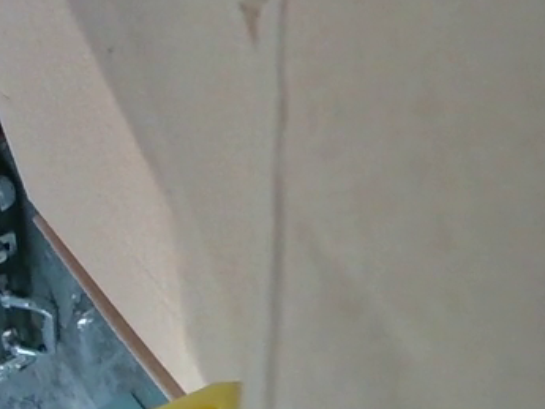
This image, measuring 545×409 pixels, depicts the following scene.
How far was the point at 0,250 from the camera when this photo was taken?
38.9cm

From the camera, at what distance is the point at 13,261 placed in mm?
421

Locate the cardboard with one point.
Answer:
[496,195]

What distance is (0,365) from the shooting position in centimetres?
52.9

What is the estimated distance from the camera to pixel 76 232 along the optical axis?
174 mm

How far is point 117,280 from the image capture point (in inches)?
6.39

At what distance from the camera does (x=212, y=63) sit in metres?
0.075
